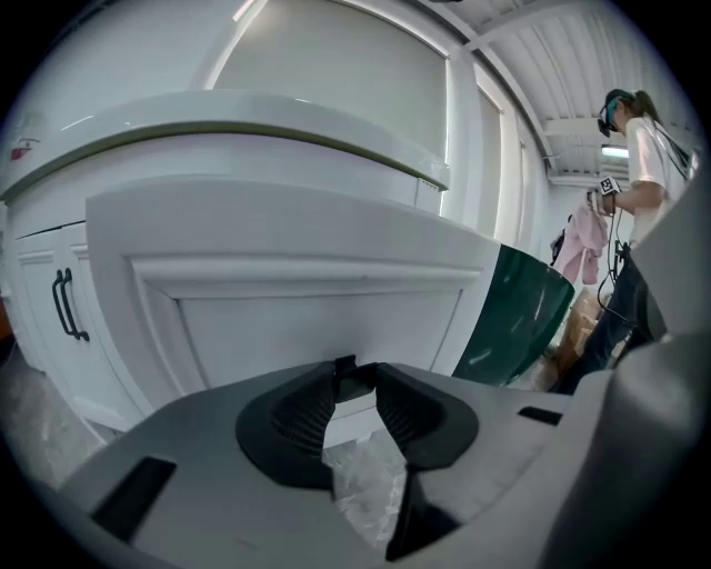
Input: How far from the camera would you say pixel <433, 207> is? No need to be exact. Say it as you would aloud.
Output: Twenty-six centimetres.
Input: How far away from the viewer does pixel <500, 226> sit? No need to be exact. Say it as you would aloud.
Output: One hundred forty-three centimetres.
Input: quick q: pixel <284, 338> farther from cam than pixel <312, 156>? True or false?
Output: False.
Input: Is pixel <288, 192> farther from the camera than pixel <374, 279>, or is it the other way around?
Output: Pixel <374, 279>.
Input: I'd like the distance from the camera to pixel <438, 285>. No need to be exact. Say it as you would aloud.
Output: Eleven centimetres.
